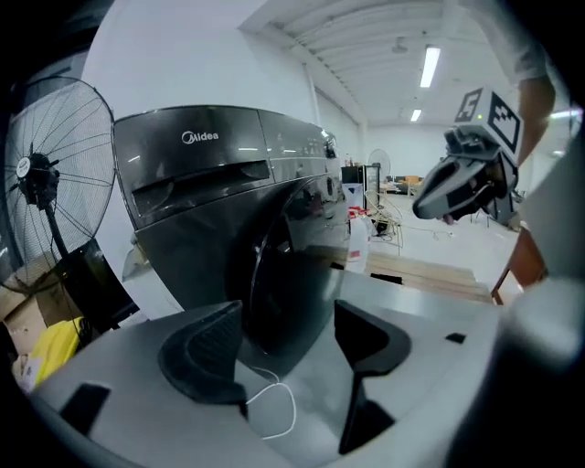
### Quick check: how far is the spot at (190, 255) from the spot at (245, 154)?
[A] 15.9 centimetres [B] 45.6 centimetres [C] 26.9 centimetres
A

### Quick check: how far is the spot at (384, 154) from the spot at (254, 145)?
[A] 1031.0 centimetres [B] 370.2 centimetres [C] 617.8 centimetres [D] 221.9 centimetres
B

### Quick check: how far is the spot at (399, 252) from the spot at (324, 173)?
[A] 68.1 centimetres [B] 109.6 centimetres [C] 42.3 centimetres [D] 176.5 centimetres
D

